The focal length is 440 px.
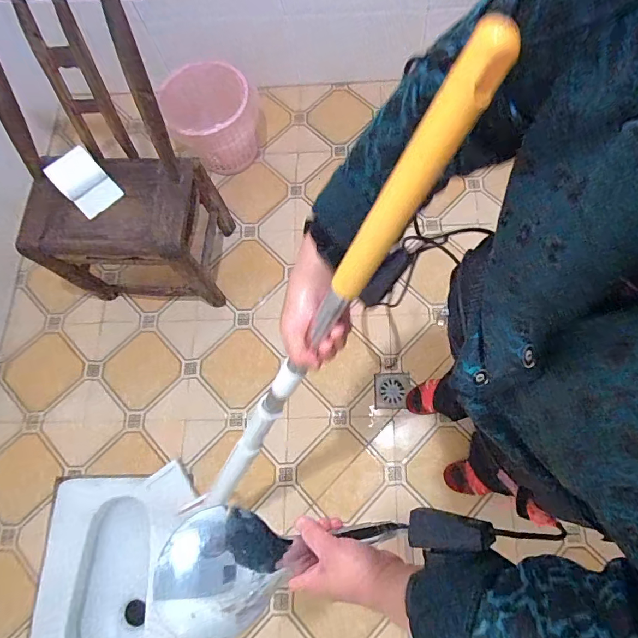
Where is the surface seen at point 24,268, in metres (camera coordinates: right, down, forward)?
(-0.902, -0.161, 1.440)

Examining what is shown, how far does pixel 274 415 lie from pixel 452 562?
0.958 ft

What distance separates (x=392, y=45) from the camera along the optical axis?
4.880ft

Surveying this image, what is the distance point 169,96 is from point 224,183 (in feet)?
1.05

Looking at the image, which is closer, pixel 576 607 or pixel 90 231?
pixel 576 607

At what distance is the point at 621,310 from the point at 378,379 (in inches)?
41.88

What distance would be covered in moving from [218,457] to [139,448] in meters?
0.23

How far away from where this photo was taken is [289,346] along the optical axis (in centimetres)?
45.3

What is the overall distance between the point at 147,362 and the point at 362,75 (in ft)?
4.13

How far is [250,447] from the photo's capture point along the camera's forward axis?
674 mm

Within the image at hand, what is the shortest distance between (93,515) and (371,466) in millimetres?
783

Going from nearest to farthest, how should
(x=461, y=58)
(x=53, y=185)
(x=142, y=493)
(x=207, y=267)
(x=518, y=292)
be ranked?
(x=461, y=58), (x=518, y=292), (x=53, y=185), (x=142, y=493), (x=207, y=267)

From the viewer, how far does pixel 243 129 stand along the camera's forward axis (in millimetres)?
1309

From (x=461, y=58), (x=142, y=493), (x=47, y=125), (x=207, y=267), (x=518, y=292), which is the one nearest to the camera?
(x=461, y=58)

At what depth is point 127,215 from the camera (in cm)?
113.8

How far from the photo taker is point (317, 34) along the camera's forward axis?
4.581ft

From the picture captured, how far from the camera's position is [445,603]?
0.33 meters

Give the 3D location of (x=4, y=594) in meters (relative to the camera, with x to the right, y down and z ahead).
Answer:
(-0.800, 0.707, 1.235)

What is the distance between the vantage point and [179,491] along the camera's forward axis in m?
1.24

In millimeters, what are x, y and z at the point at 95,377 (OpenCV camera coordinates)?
(-657, 171, 1381)

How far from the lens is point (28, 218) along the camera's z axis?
109.2cm

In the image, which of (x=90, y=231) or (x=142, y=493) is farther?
(x=142, y=493)

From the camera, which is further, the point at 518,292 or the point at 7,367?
the point at 7,367
